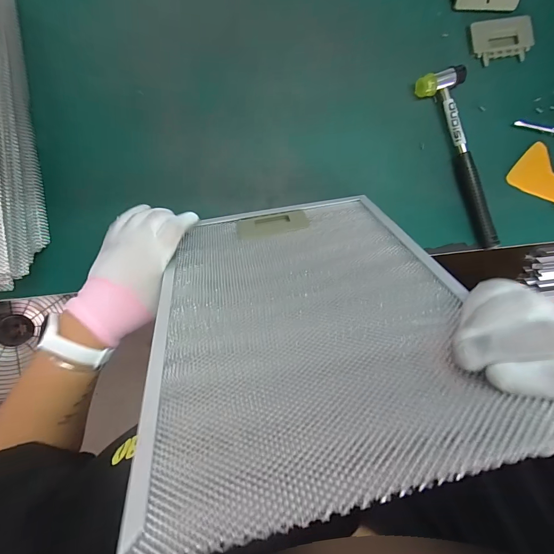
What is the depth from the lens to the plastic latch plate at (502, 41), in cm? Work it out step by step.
Edge pixels: (471, 46), (534, 36)
Physical size across the line of sight ~ 8.7 cm
Size in pixels = sqrt((534 - 471)**2 + (46 - 36)**2) = 64 px
Focal length ~ 330 px
Depth = focal length * physical size / size in pixels = 330 * 8.7 / 64 = 44.9 cm
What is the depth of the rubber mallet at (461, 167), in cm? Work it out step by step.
Edge pixels: (448, 67), (482, 248)
Physical size across the line of sight ~ 24.8 cm
Size in pixels = sqrt((482 - 448)**2 + (248 - 67)**2) = 184 px
Depth = focal length * physical size / size in pixels = 330 * 24.8 / 184 = 44.5 cm
